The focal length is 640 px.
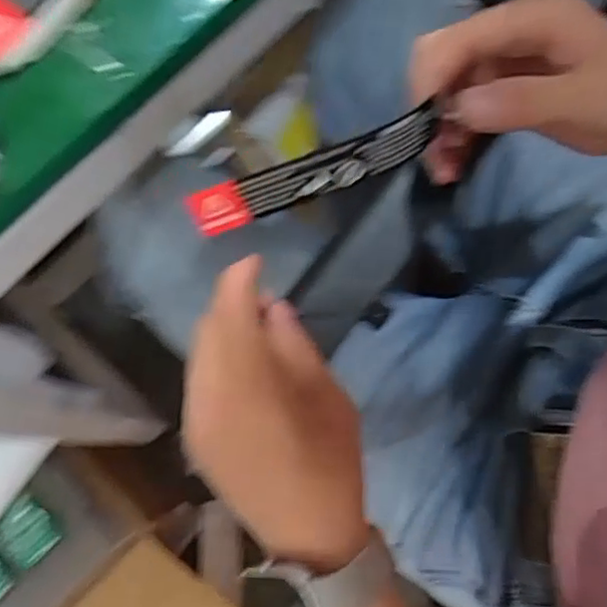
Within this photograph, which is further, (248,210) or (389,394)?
(389,394)

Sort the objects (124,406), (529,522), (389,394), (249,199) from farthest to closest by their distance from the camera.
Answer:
(124,406)
(389,394)
(529,522)
(249,199)

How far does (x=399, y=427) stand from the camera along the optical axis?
443mm

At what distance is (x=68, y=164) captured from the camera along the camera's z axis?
29.6 centimetres

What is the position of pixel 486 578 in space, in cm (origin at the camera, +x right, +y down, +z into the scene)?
(11.4, 17.0, 39.6)

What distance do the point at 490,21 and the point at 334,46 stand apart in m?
0.254

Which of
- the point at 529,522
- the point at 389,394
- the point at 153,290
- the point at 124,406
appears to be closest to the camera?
the point at 529,522

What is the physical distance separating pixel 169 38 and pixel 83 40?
0.040m

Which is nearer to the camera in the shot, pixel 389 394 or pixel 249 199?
pixel 249 199

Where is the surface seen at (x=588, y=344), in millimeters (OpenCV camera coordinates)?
(176, 25, 392)

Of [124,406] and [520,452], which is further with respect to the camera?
[124,406]

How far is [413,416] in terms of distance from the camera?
444 millimetres

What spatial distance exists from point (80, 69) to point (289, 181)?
11.2 cm

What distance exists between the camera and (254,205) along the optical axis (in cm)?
28.9

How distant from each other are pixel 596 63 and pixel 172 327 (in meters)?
0.423

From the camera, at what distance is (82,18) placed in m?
0.301

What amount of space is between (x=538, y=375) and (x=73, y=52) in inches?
12.76

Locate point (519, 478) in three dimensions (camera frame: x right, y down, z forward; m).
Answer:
(0.133, 0.107, 0.391)

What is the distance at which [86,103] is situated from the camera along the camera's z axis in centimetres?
29.5

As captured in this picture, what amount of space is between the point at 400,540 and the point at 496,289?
192 millimetres

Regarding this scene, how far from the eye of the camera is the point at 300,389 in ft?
0.953

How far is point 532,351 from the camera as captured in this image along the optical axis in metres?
0.417

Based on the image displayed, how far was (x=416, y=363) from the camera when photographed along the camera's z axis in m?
0.460
